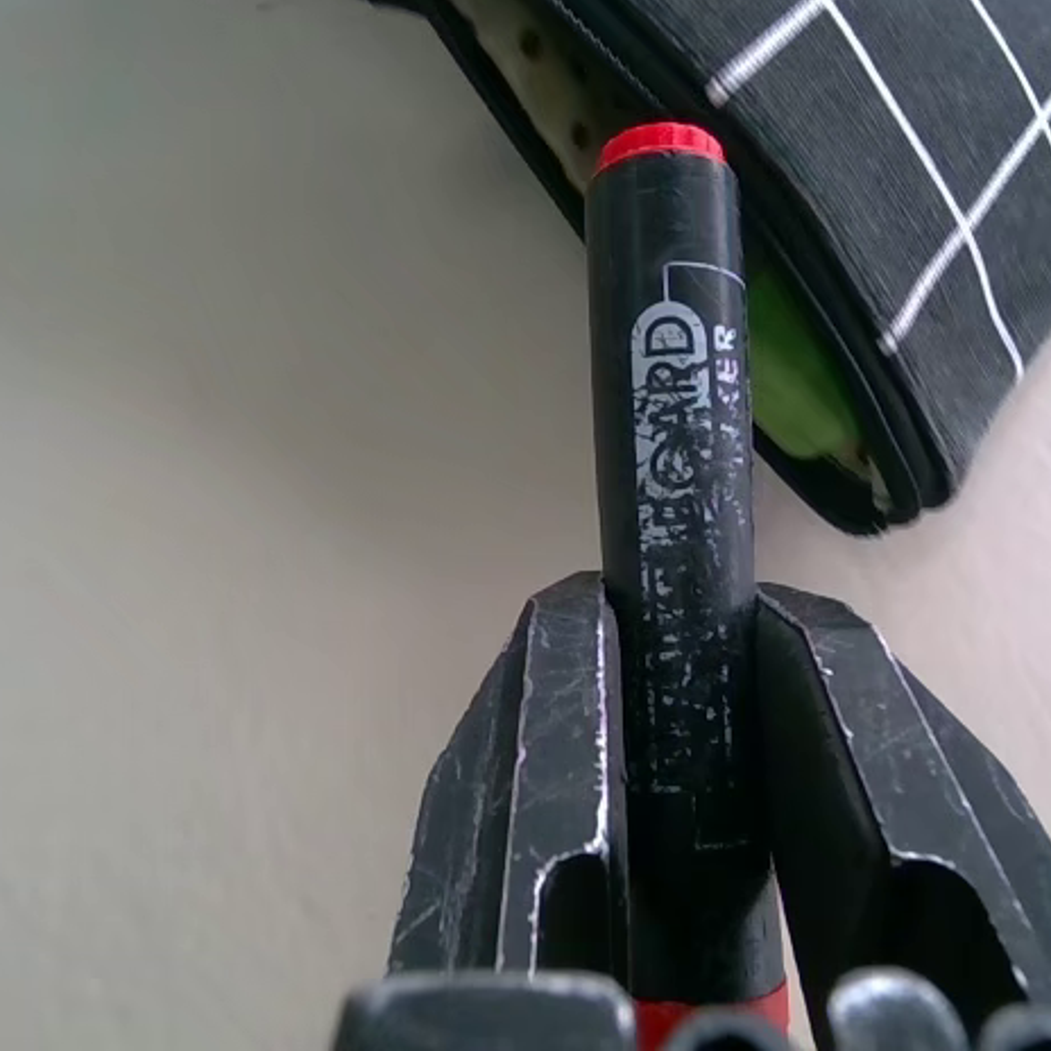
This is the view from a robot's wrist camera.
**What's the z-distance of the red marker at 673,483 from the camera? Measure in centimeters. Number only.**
8.9

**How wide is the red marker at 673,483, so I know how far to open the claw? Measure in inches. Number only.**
0.6

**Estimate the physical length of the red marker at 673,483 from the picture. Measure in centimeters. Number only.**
8.8

